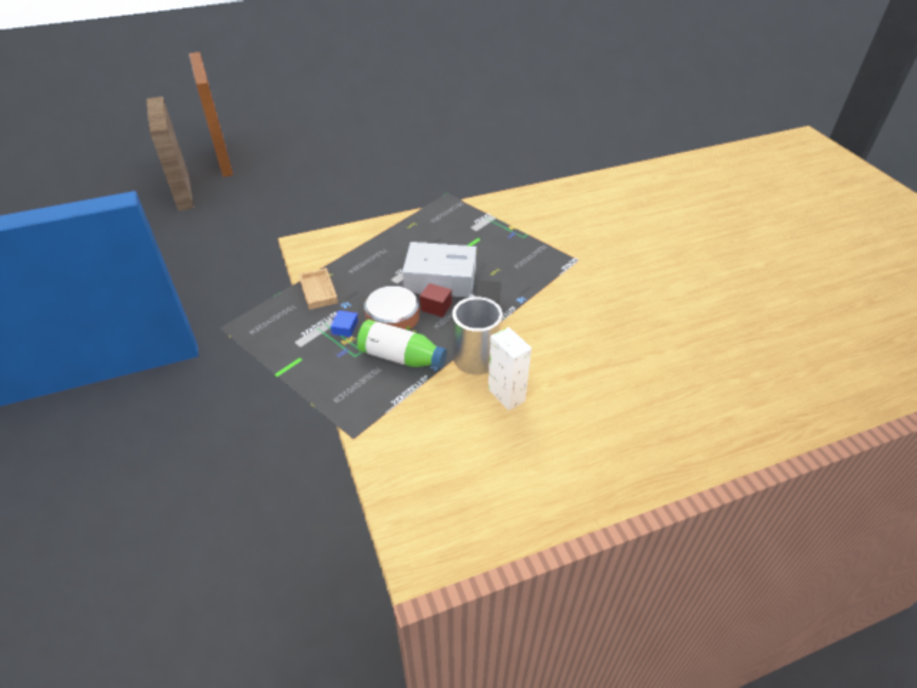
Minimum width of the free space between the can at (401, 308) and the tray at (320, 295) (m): 0.058 metres
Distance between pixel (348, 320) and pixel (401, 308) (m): 0.085 metres
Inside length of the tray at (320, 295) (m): 0.071 metres
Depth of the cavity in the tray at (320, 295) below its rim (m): 0.009 metres
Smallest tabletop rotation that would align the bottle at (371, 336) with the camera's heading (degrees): 68°
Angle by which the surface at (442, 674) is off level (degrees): 90°
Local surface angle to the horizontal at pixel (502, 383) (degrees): 90°
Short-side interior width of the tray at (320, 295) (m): 0.040 metres
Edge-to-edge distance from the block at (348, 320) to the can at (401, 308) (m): 0.013 metres
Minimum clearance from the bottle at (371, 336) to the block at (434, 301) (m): 0.080 metres
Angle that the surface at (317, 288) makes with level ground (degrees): 0°
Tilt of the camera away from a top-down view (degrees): 45°
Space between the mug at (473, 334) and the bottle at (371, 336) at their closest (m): 0.010 metres
